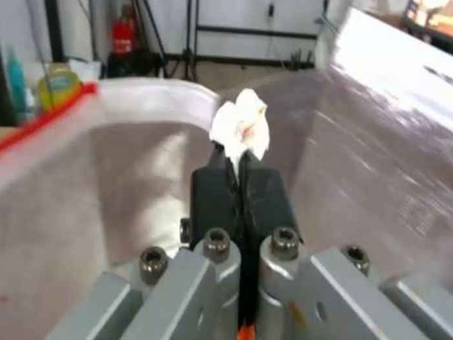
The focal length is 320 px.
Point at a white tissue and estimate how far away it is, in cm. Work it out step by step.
Pixel: (239, 124)
Endpoints: (223, 145), (265, 115)
Span in pixels = sqrt((265 - 223)**2 + (145 - 115)**2) = 52 px
True span ~ 2.2 cm
Distance = focal length * true span / span in pixels = 320 * 2.2 / 52 = 13.5 cm
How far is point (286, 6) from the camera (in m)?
2.85
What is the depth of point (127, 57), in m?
2.38
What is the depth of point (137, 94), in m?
0.26
